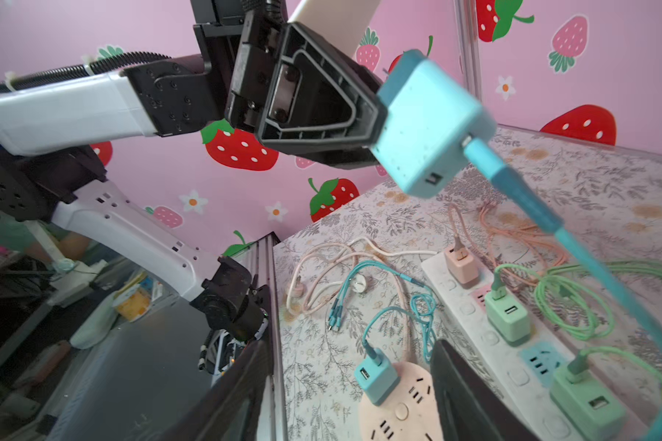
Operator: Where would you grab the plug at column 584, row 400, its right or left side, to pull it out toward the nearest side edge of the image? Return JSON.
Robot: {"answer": "right"}
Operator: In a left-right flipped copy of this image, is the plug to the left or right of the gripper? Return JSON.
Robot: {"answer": "left"}
